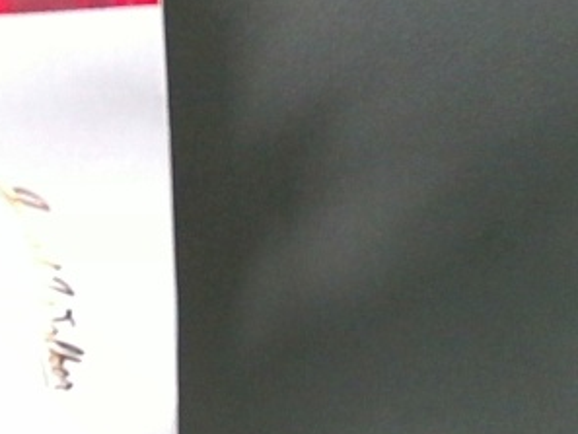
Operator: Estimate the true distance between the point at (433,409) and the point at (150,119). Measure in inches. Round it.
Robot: 6
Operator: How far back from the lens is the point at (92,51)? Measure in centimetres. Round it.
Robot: 10
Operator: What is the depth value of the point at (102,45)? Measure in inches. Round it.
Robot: 4
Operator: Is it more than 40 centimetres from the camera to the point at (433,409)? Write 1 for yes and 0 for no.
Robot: 0
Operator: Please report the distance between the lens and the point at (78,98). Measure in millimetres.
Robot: 104
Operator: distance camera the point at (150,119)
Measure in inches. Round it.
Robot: 4
